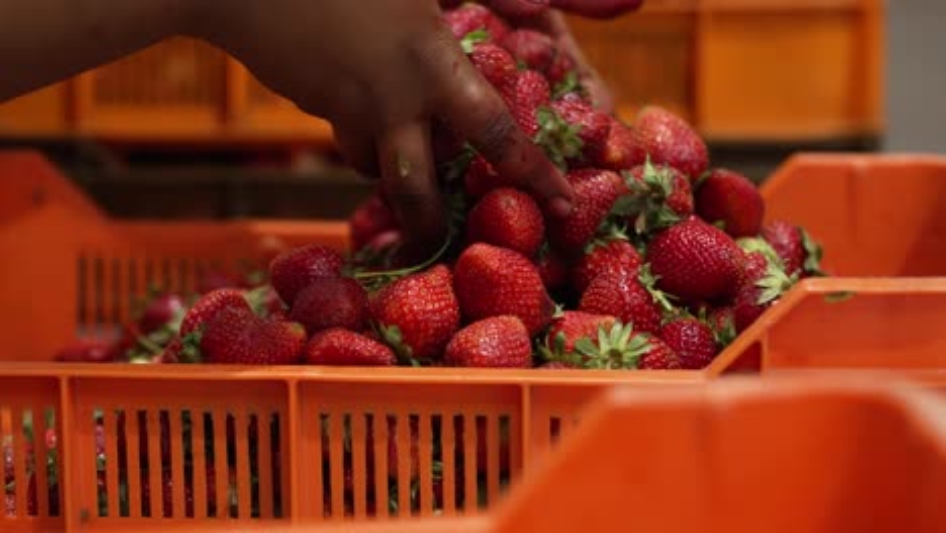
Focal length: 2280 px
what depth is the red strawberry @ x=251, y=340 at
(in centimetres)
86.5
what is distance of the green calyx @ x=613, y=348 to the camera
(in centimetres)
86.5
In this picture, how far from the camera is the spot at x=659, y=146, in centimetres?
99.0
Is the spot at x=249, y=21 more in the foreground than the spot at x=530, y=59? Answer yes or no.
Yes
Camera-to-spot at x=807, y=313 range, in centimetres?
82.2
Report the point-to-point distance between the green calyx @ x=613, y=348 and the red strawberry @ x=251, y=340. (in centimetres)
13.7
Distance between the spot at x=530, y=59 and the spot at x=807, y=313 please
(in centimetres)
21.5
